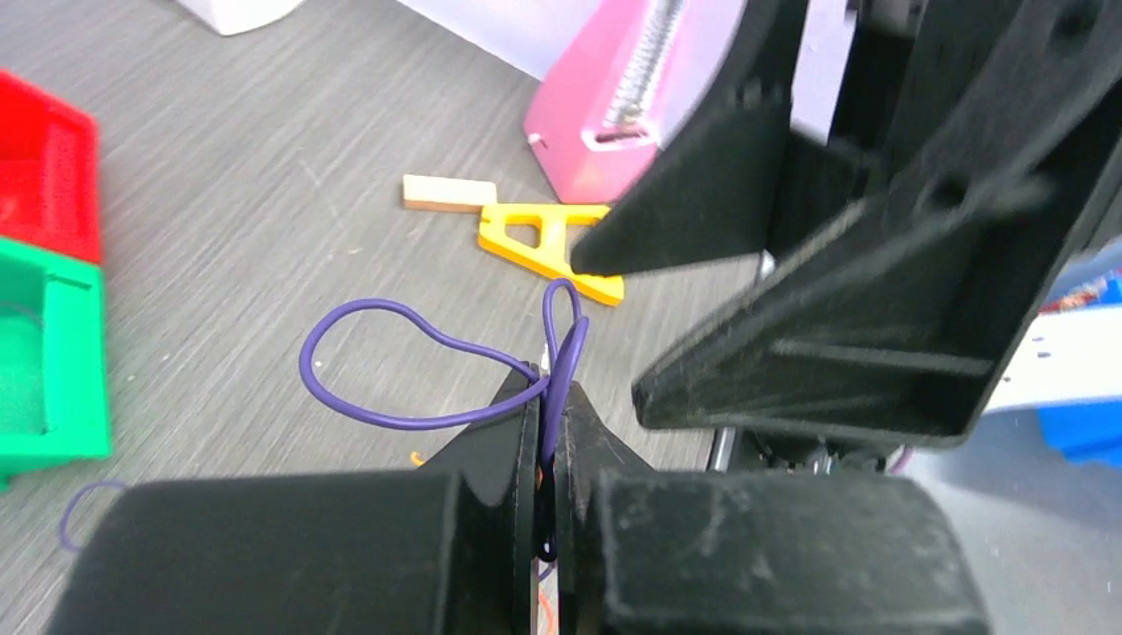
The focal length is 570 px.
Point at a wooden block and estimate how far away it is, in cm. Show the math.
Location: (430, 192)
Endpoints: (403, 191), (496, 199)
Size in pixels = √((496 - 403)² + (199 - 191)²) = 93 px
Physical size ≈ 7.7 cm
Depth = focal length × physical size / size in pixels = 570 × 7.7 / 93 = 47.2 cm
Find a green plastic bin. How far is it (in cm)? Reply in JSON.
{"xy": [56, 433], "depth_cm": 28.5}
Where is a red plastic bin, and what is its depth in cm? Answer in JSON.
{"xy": [48, 132], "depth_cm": 36.5}
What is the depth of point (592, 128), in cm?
47.7
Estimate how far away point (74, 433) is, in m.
0.29
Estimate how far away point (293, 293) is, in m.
0.41
